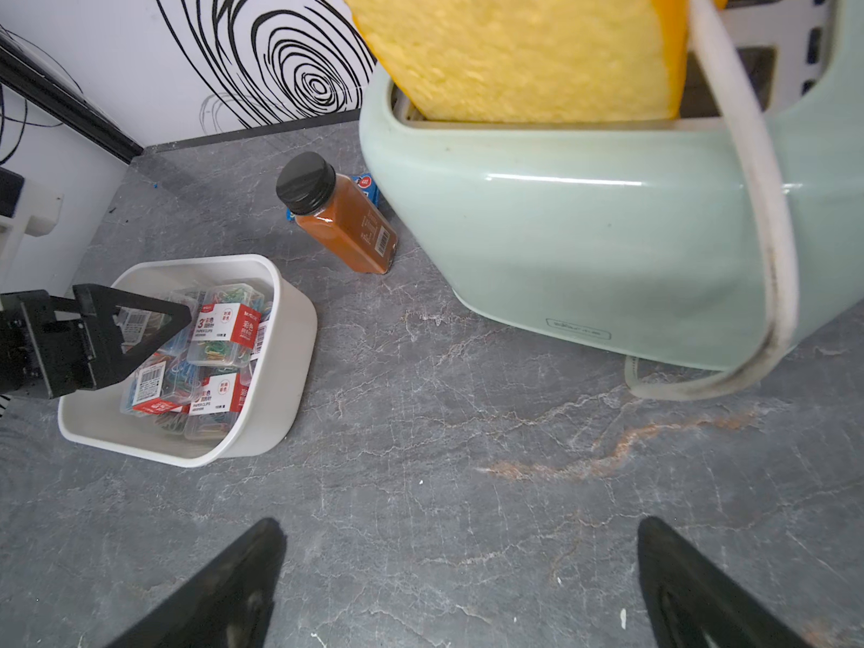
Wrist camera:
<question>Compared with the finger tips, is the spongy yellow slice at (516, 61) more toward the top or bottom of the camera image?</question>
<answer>The spongy yellow slice at (516, 61) is closer to the top edge than the finger tips.</answer>
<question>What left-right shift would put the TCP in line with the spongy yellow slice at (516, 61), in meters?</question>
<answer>0.016 m to the right.</answer>
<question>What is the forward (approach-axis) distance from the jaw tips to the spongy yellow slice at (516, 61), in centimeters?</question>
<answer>Around 7.4 cm forward.</answer>
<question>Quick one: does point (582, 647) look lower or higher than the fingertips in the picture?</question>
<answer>Point (582, 647) is lower in the picture.</answer>
